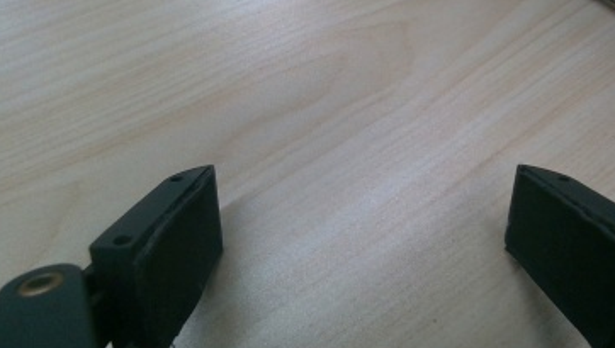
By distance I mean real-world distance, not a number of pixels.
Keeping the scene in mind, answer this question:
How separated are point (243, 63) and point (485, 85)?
90 millimetres

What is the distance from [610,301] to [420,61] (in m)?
0.101

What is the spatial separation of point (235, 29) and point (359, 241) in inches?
3.88

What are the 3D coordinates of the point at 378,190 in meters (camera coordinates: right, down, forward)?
(0.022, 0.005, 0.115)

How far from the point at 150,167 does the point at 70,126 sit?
35mm

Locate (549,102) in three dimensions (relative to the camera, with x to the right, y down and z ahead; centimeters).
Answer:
(8.7, -2.6, 12.6)

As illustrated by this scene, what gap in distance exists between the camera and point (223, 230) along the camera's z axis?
112 millimetres

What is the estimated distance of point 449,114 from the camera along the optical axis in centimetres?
12.6

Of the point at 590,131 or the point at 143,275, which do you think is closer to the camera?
the point at 143,275

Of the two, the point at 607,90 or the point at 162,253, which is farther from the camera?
the point at 607,90

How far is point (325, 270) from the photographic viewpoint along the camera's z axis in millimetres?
105

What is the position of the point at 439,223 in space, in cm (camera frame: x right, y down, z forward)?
(4.0, 1.5, 10.9)

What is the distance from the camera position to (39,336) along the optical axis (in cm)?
5.2

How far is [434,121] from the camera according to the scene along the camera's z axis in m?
0.125

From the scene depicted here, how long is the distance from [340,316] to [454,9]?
129 millimetres

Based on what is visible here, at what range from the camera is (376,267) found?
105 mm

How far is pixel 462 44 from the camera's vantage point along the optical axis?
140 millimetres

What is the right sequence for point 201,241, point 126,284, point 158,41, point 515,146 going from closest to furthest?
point 126,284, point 201,241, point 515,146, point 158,41

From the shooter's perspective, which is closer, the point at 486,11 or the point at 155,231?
the point at 155,231

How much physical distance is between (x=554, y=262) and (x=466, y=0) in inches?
4.79

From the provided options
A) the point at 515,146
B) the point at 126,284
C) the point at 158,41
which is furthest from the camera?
the point at 158,41

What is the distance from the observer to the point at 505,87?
0.130 m

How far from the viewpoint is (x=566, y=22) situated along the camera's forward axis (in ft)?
0.468
